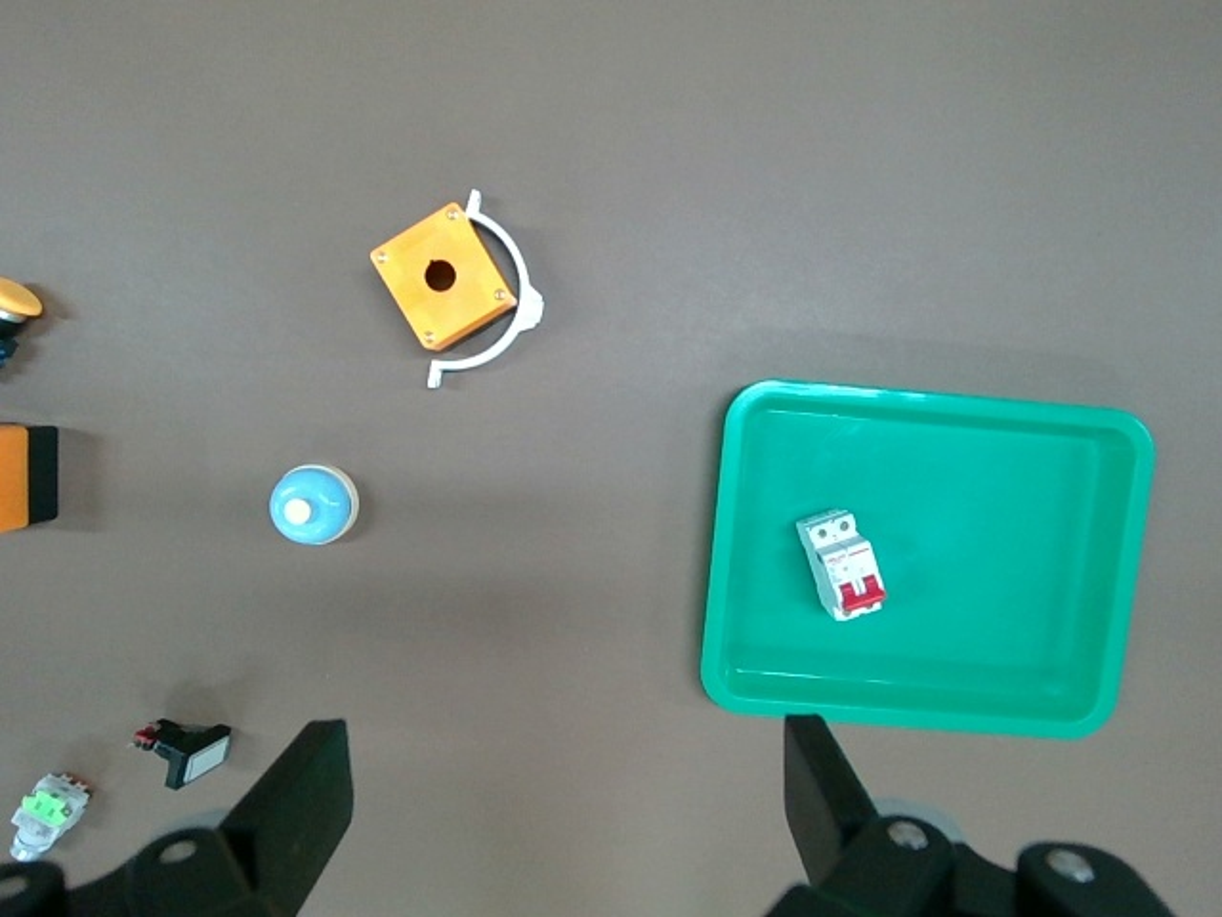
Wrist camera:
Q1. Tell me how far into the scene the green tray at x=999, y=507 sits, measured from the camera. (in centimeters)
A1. about 58.9 cm

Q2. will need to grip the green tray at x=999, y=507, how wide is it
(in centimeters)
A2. about 32.6 cm

